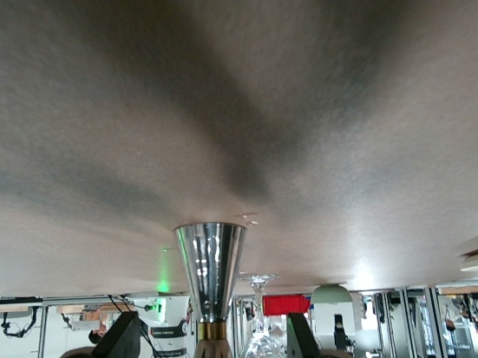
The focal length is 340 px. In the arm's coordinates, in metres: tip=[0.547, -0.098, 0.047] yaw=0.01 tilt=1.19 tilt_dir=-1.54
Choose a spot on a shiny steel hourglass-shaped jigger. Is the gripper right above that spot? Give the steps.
Shiny steel hourglass-shaped jigger: pixel (208, 287)
Where the gripper would land: (212, 338)
Offset right in the picture ≈ -0.001 m
Offset up in the picture ≈ 0.007 m
Picture right, in the arm's axes = (cos(yaw), sin(yaw)) = (cos(0.01), sin(0.01)) = (1.000, 0.010)
Picture up, in the arm's axes = (-sin(yaw), cos(yaw)) = (-0.010, 1.000)
Move = offset right × picture right + offset up × picture up = -0.001 × (1.000, 0.010) + 0.007 × (-0.010, 1.000) = (-0.001, 0.007) m
Goal = tip + move = (0.547, -0.098) + (-0.001, 0.007) = (0.546, -0.091) m
Length of the move = √((-0.001)² + 0.007²) = 0.007 m
Lined up (within 0.02 m)? 0.007 < 0.02, so yes
